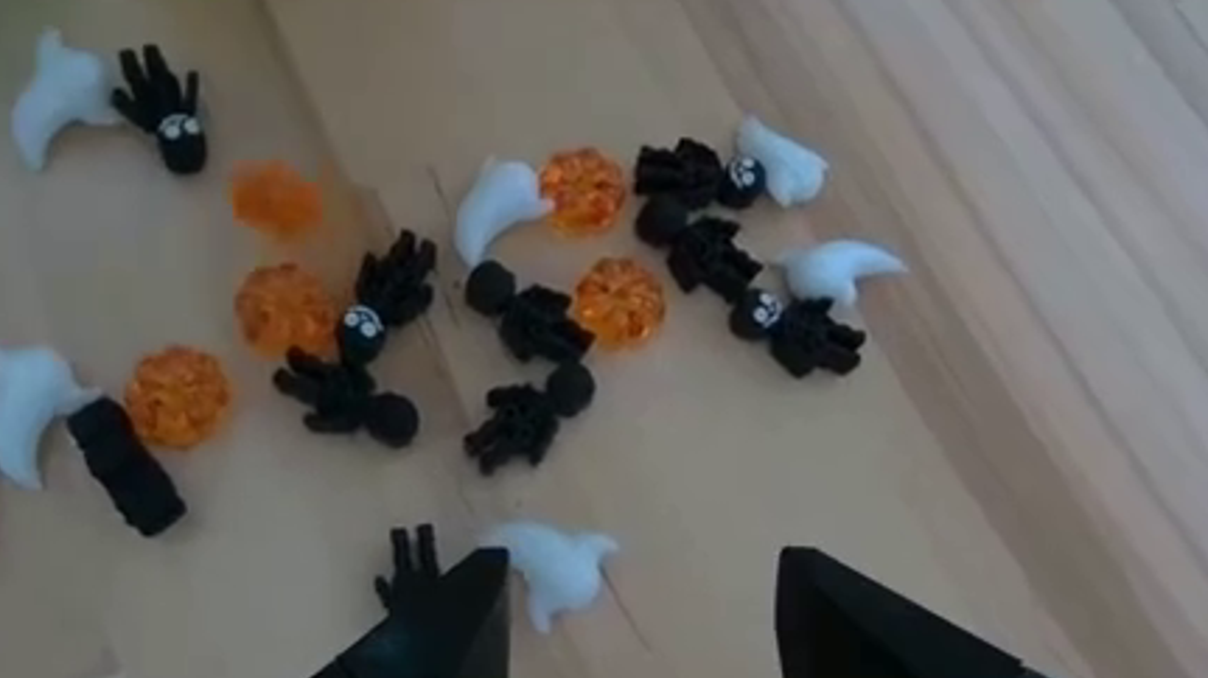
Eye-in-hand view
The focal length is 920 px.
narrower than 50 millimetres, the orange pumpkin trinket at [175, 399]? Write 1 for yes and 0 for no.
1
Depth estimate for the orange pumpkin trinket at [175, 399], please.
In this image, the depth of the orange pumpkin trinket at [175, 399] is roughly 210 millimetres.
